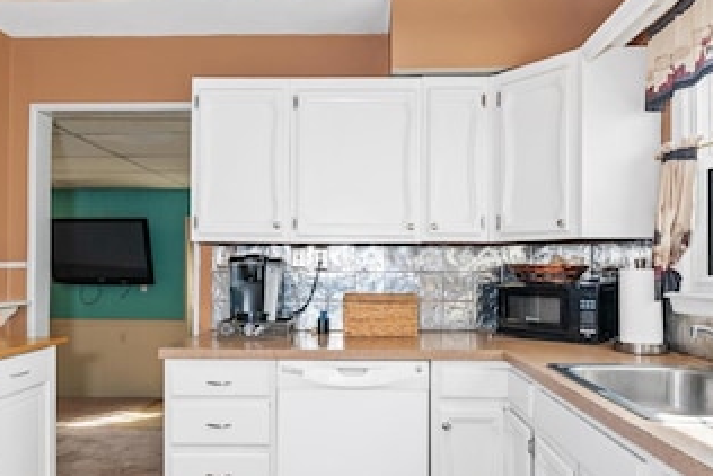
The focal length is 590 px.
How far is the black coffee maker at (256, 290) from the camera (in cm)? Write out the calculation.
Edge pixels: (256, 254), (256, 325)
Actual size ~ 33.7 cm
Apparent size = 325 - 254 = 71 px
Distance = focal length * actual size / apparent size = 590 * 33.7 / 71 = 280.0 cm
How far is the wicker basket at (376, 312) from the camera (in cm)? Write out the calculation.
Edge pixels: (342, 315), (419, 315)
Actual size ~ 34.9 cm
Apparent size = 419 - 342 = 77 px
Distance = focal length * actual size / apparent size = 590 * 34.9 / 77 = 267.4 cm
